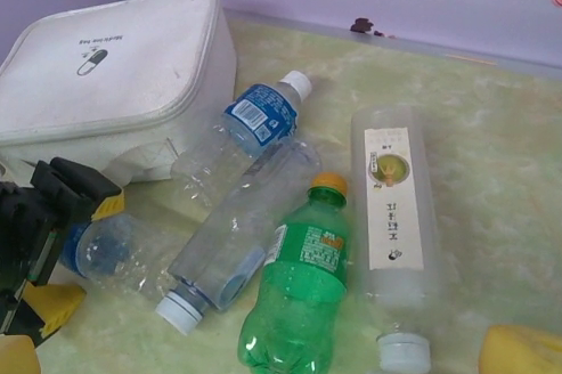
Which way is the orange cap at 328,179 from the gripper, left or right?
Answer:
Right, as far as I can tell.
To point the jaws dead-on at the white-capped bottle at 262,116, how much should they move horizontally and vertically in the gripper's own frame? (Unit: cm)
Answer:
Shift 1 cm right and 4 cm down.
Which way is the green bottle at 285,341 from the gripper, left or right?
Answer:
Right, as far as I can tell.
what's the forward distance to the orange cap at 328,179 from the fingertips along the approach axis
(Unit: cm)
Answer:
Roughly 25 cm.
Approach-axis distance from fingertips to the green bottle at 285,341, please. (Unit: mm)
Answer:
Roughly 139 mm.
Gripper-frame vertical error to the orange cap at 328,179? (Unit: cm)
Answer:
Move the gripper 8 cm down.
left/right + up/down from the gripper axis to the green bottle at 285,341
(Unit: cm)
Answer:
Move 2 cm right and 13 cm down.
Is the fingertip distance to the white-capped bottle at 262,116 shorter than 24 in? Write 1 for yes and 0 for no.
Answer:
1
